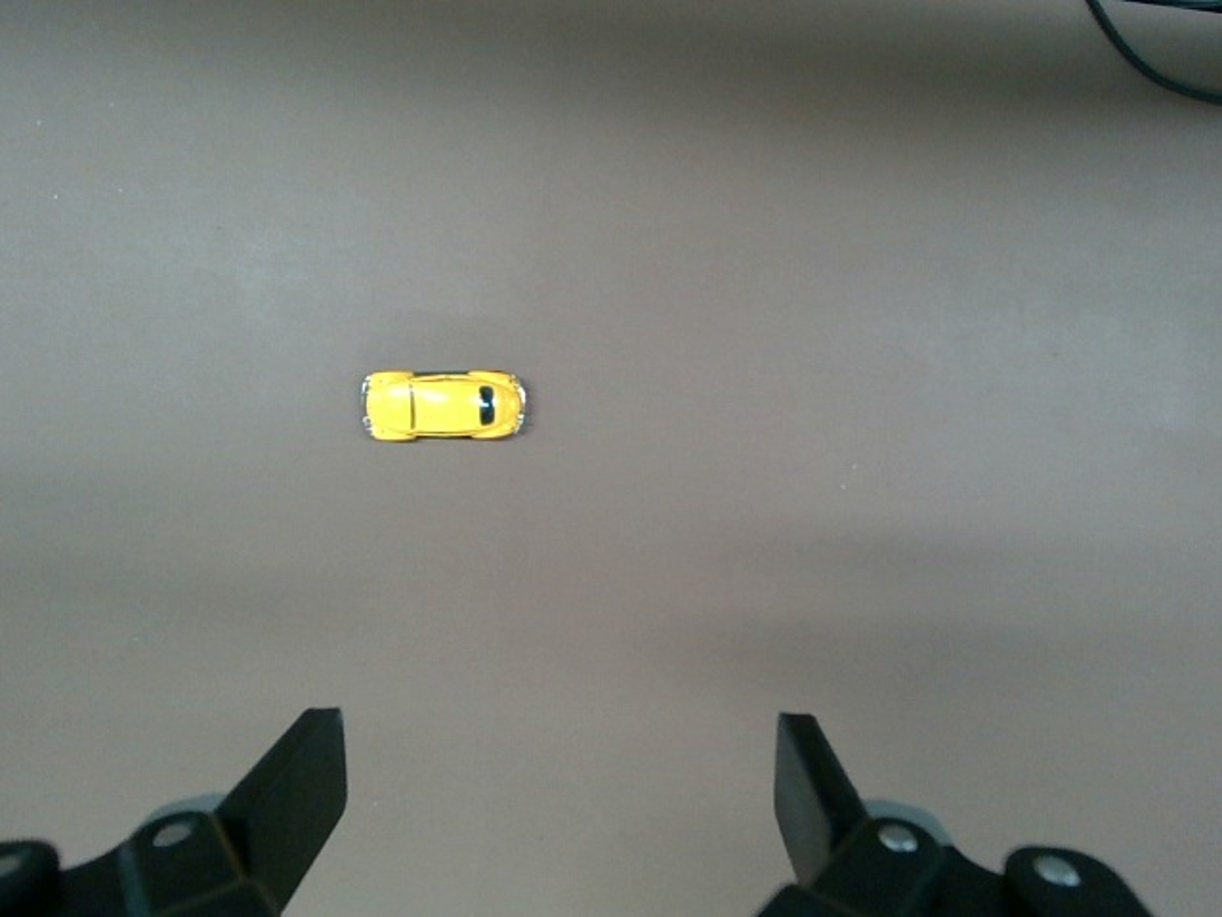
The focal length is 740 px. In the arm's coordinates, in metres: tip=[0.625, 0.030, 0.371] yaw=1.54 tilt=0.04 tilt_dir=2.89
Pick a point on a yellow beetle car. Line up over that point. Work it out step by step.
Yellow beetle car: pixel (443, 405)
Spot straight below the gripper: (591, 504)
Gap right in the picture ≈ -0.096 m
Gap up in the picture ≈ 0.072 m
Picture right, in the arm's axes = (cos(yaw), sin(yaw)) = (cos(1.54), sin(1.54)) = (0.031, 1.000)
Picture up, in the arm's axes = (-sin(yaw), cos(yaw)) = (-1.000, 0.031)
Move = gap right * picture right + gap up * picture up = -0.096 * (0.031, 1.000) + 0.072 * (-1.000, 0.031) = (-0.075, -0.094) m
New position = tip + move = (0.625, 0.030) + (-0.075, -0.094) = (0.550, -0.064) m
Distance to move = sqrt((-0.075)^2 + (-0.094)^2) = 0.120 m
Already lined up (within 0.02 m)? 0.120 >= 0.02, so no
